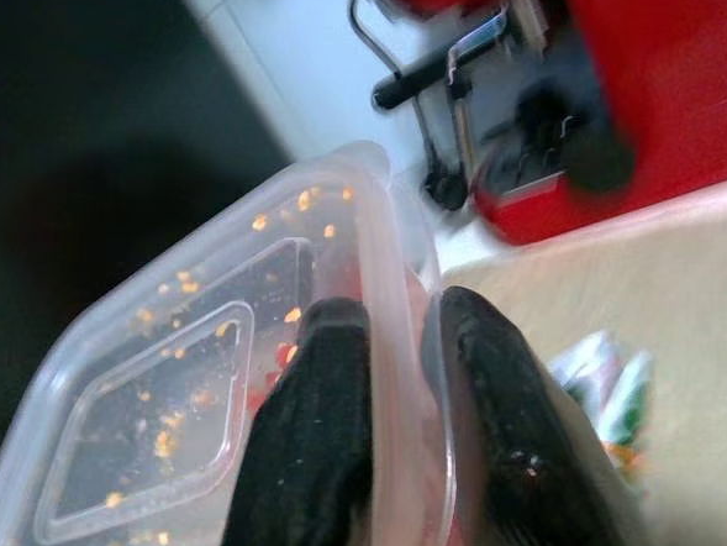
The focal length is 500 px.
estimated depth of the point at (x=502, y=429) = 2.4 in.
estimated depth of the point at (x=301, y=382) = 2.6 in.
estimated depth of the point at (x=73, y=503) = 6.8 in.
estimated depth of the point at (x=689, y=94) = 12.0 in.
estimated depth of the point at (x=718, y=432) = 7.8 in.
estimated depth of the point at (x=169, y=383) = 7.0 in.
